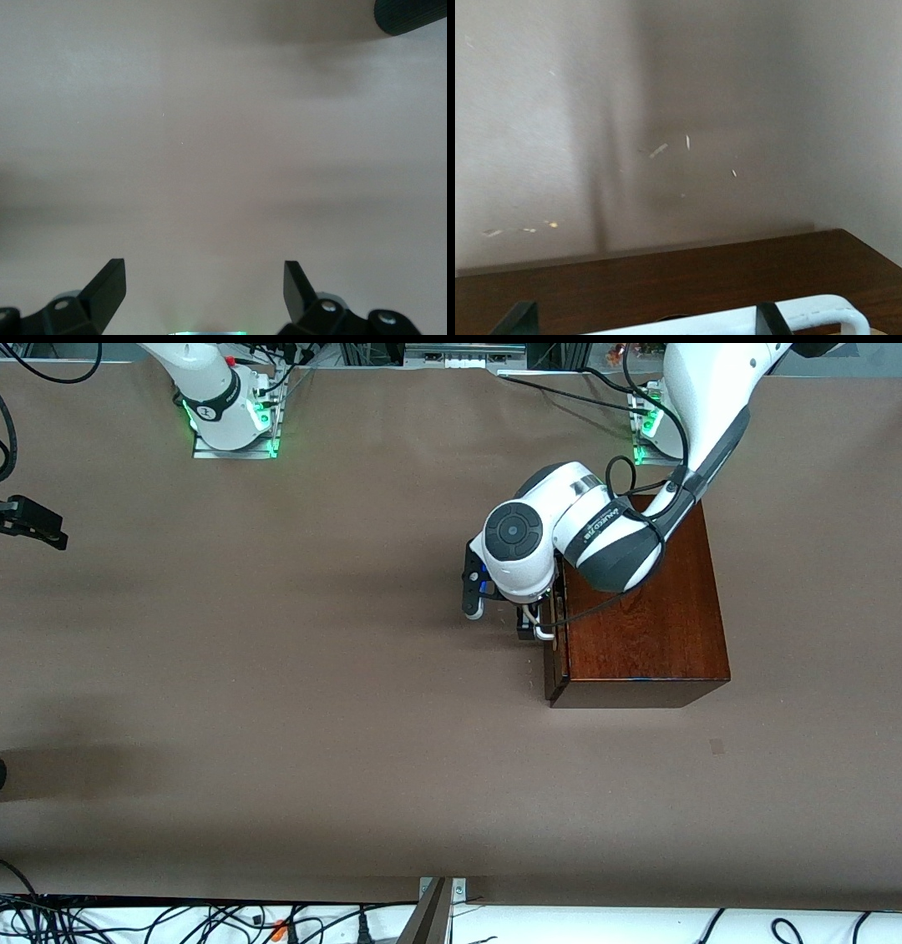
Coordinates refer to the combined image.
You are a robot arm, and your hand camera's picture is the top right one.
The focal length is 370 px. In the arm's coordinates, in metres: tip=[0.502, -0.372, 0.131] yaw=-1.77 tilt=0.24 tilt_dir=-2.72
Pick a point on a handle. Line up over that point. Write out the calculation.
Handle: at (696, 330)
Going straight down, the gripper lands at: (632, 201)
Error right in the image ≈ 0.022 m
Error up in the image ≈ -0.011 m
Image right, in the arm's axes = (cos(yaw), sin(yaw)) = (cos(-1.77), sin(-1.77)) = (-0.198, -0.980)
Image up, in the arm's axes = (-sin(yaw), cos(yaw)) = (0.980, -0.198)
Move = error right · image right + error up · image up = 0.022 · (-0.198, -0.980) + (-0.011) · (0.980, -0.198) = (-0.015, -0.019) m
Goal = tip + move = (0.502, -0.372) + (-0.015, -0.019) = (0.487, -0.391) m
Distance to move = √((-0.015)² + (-0.019)²) = 0.024 m
Lined up already (within 0.02 m)? 0.024 ≥ 0.02, so no
